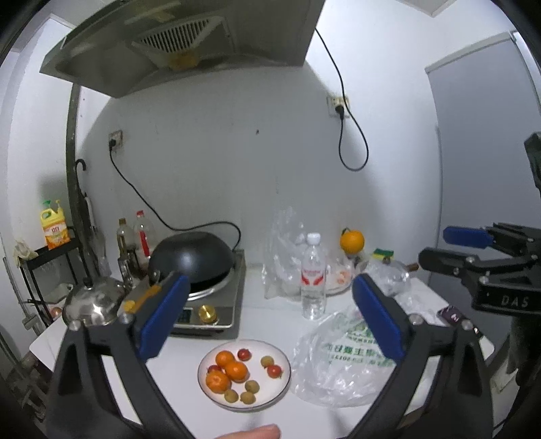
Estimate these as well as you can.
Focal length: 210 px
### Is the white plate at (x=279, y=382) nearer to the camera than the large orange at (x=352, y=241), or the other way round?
The white plate

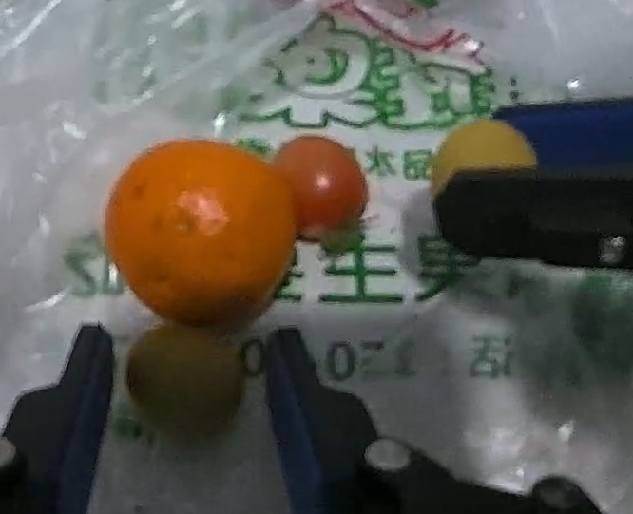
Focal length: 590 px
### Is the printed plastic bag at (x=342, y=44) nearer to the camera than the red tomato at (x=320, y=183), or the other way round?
The red tomato

